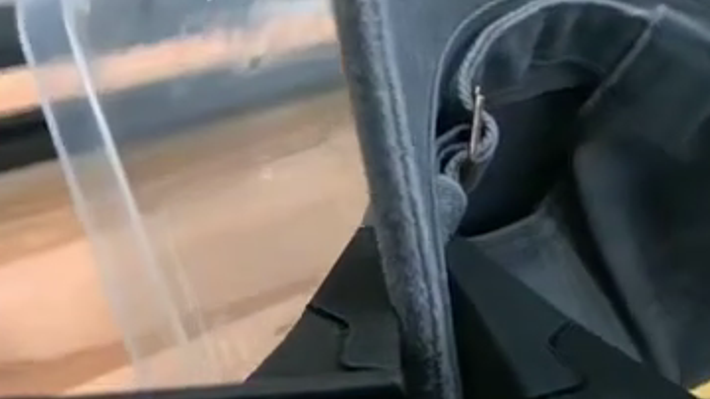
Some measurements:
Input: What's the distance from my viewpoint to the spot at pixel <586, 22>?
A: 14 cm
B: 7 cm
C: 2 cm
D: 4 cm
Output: A
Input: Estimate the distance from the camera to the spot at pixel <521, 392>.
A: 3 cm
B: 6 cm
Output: B
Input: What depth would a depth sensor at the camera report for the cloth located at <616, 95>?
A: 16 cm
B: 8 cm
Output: A
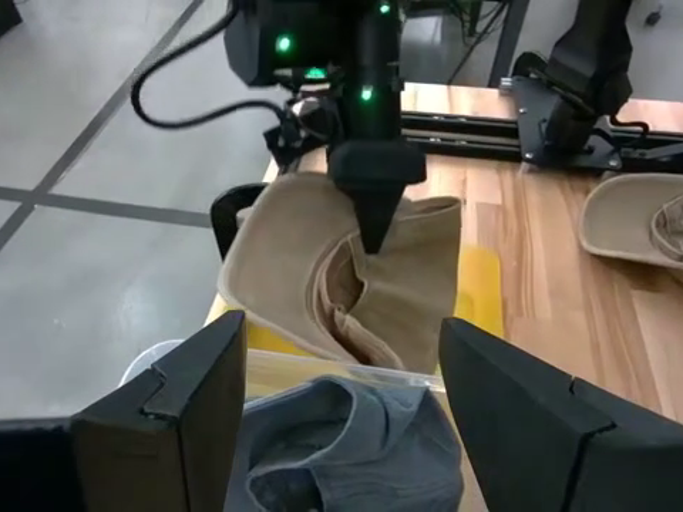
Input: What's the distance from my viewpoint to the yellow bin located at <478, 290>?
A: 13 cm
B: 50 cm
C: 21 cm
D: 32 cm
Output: B
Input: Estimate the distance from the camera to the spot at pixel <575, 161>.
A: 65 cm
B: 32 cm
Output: A
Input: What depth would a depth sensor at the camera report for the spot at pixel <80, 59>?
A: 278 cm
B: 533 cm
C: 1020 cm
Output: A
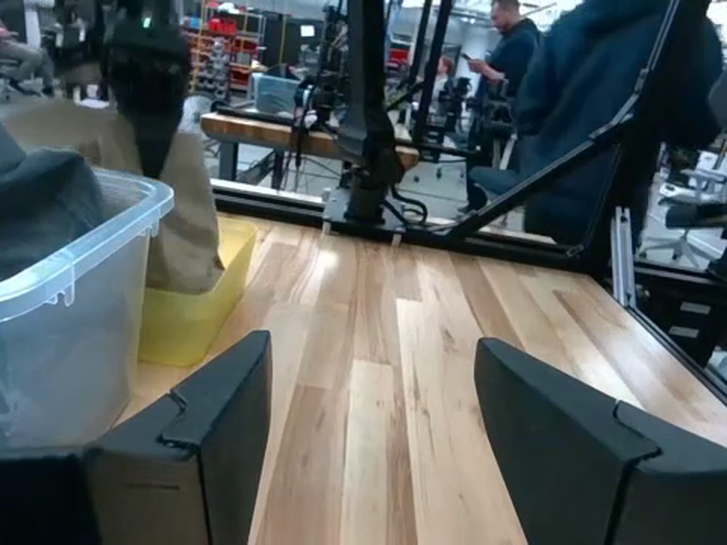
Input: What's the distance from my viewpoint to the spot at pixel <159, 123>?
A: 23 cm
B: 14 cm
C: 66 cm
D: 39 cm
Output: D
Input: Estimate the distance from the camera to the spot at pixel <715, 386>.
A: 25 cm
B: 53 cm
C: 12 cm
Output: B
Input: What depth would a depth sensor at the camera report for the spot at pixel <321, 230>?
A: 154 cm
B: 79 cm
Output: B
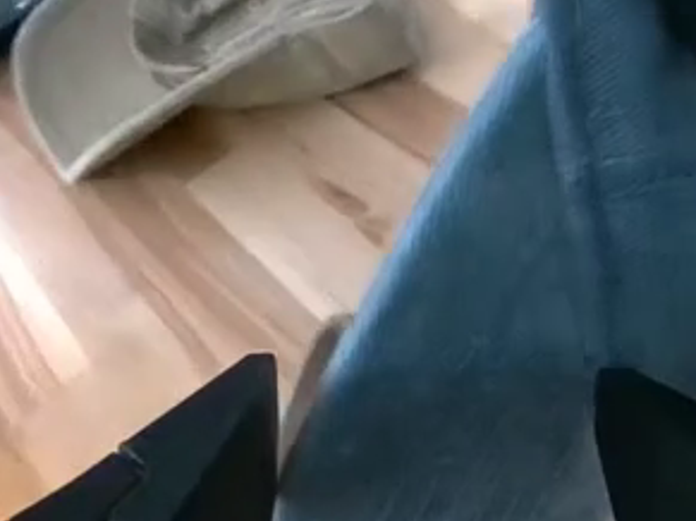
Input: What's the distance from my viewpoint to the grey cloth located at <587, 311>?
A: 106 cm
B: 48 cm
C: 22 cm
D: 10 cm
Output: D
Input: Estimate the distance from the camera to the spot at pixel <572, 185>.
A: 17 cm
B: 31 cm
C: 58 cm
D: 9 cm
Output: D
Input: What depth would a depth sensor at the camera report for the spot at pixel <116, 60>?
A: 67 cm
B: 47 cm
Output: B
